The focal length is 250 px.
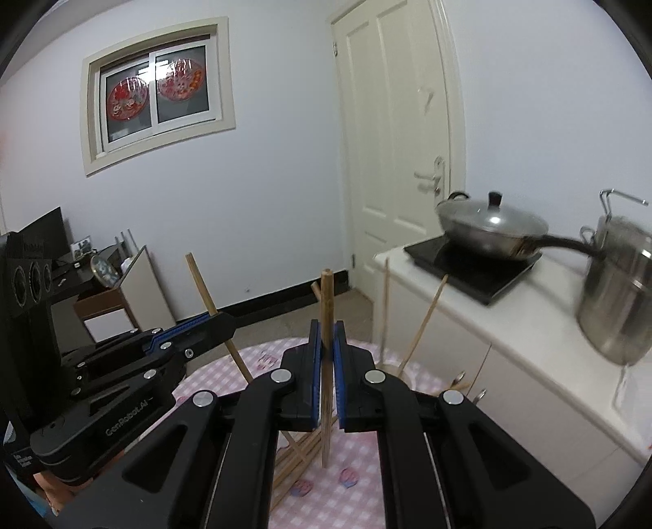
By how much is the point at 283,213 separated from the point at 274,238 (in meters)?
0.18

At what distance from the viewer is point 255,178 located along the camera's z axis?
1.47 metres

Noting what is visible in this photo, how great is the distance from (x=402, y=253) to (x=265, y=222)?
1.12m

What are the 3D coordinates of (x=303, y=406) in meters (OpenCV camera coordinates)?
(-0.006, 0.043, 0.068)

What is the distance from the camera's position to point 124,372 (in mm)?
81

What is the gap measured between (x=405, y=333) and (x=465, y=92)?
0.87 meters

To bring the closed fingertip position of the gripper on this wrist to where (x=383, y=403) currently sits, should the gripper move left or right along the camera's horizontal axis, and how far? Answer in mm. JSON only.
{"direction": "right", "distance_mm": 17}

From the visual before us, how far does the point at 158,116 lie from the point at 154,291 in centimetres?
109.1

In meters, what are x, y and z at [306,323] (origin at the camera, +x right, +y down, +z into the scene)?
(-0.123, 0.388, 1.644)

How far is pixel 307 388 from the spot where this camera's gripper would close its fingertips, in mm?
54

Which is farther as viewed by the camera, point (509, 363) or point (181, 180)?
point (181, 180)

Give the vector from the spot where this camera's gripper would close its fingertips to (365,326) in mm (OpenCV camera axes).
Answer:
(260, 351, 1433)

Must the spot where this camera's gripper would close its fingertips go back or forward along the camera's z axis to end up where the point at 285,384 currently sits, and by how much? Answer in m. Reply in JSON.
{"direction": "back", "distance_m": 0.055}

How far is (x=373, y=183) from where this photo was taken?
4.552ft

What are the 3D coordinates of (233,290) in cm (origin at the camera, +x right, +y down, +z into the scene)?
(-64.1, 17.5, 168.5)

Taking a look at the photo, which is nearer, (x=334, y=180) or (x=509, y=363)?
(x=509, y=363)

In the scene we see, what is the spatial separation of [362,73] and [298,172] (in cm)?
76.4

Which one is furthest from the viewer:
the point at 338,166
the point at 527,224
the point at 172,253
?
the point at 338,166

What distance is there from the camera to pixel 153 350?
0.10 metres

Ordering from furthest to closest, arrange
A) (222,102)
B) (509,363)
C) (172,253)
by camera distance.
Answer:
(172,253) > (222,102) > (509,363)

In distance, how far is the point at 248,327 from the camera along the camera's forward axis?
164.7 cm

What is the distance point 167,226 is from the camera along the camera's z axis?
1.33 m

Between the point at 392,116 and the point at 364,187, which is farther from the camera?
the point at 364,187

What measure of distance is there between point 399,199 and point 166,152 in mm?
1368

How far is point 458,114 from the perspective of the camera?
2.372 ft

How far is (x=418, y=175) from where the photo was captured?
0.99 metres

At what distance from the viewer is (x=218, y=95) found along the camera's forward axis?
47.98 inches
